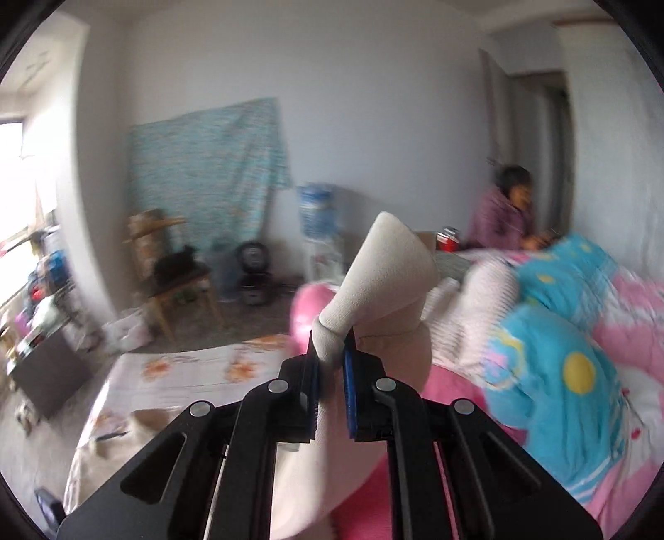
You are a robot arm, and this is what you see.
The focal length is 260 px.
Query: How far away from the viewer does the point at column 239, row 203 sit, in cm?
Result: 179.9 centimetres
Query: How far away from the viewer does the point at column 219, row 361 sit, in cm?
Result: 60.6 centimetres
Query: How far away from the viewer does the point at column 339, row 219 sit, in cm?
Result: 188.9 centimetres
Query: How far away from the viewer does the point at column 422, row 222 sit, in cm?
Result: 212.6 centimetres
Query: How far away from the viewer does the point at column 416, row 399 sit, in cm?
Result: 7.0 centimetres
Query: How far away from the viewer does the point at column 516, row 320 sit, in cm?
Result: 36.7 centimetres
